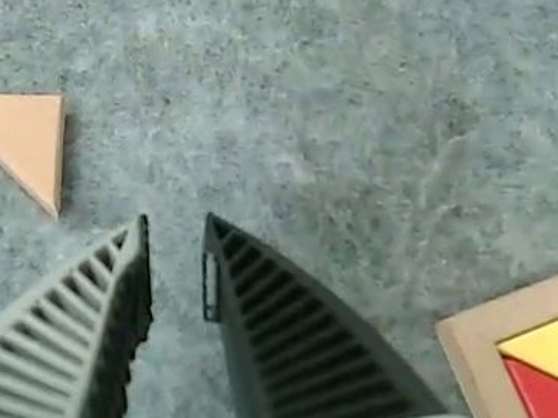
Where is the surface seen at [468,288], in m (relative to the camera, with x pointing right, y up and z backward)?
(0.049, -0.020, -0.186)

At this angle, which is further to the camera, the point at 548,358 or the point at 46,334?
the point at 548,358

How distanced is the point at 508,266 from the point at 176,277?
87mm

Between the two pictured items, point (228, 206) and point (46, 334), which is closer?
point (46, 334)

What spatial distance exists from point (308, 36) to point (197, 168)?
52 mm

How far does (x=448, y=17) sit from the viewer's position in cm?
20.8

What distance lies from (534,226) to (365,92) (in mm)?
58

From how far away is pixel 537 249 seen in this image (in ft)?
0.63

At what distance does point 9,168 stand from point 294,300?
4.15 inches

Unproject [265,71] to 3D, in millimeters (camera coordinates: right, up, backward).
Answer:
(-4, 39, -197)

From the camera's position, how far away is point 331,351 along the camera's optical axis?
9.7 centimetres

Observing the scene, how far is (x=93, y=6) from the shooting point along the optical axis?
197 mm

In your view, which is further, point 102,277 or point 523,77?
point 523,77

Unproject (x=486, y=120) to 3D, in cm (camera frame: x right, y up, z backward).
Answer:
(5.8, 2.5, -20.0)

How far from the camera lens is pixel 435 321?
18.3cm

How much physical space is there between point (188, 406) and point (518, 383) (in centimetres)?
8.1

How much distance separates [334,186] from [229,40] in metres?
0.05

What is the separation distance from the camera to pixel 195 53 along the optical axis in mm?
196

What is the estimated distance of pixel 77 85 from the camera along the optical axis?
19.0 centimetres

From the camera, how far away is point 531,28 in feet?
0.69

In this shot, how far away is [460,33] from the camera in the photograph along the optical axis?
0.678 feet
